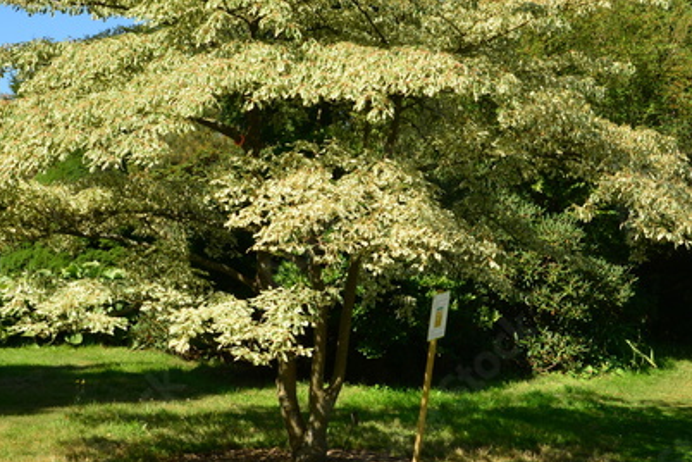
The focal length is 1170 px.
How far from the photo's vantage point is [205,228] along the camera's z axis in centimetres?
1121

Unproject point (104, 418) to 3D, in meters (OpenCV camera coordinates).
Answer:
(-2.67, 2.09, 13.78)

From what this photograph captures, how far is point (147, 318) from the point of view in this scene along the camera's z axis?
1035cm

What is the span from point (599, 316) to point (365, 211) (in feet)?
33.5

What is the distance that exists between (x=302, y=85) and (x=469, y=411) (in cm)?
660

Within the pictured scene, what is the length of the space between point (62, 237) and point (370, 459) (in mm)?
3660

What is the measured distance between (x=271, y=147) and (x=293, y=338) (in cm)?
243

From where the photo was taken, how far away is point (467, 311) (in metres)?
16.6

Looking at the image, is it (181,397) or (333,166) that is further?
(181,397)

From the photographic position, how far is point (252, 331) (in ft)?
29.5

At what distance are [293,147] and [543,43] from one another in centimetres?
889

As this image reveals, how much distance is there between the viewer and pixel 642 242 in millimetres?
18238

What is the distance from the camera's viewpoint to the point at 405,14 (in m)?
10.7

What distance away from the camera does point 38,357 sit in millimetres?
18668

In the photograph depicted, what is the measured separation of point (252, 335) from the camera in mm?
8944

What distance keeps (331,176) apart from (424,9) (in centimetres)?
208

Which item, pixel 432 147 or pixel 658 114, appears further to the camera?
pixel 658 114

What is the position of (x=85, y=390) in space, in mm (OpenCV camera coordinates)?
(-3281, 2026, 15736)

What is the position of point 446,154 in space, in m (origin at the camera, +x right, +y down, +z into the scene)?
(0.94, -0.71, 10.82)

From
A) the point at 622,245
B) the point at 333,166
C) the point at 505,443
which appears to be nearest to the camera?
the point at 333,166

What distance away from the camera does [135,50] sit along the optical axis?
1030 centimetres

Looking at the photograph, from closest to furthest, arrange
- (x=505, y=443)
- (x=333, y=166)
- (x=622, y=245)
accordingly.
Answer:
1. (x=333, y=166)
2. (x=505, y=443)
3. (x=622, y=245)

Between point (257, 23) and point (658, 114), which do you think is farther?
point (658, 114)
